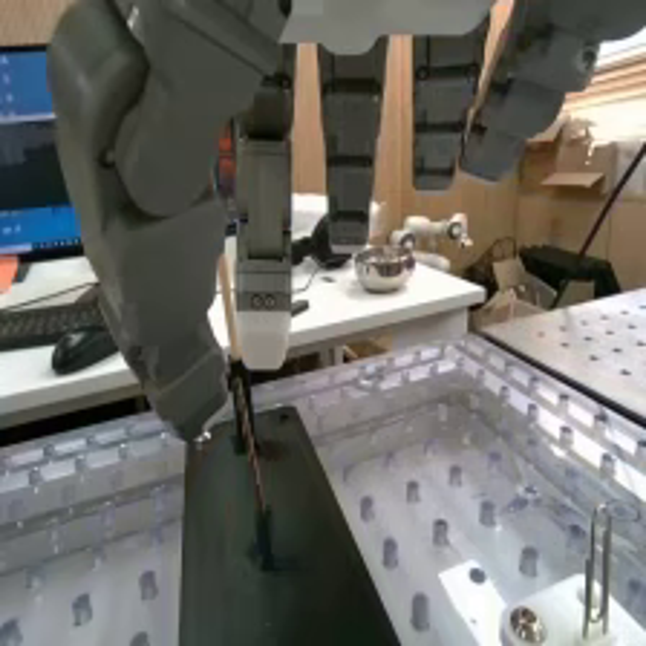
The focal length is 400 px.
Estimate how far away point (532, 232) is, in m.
2.883
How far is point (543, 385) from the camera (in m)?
0.270
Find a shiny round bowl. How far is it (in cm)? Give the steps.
Pixel: (379, 269)
Edges: (356, 269), (413, 269)
Size in the image = 413 - 356 = 57 px
True size: about 10.8 cm
Depth = focal length * true size / size in the image = 400 * 10.8 / 57 = 75.8 cm
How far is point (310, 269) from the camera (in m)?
0.930
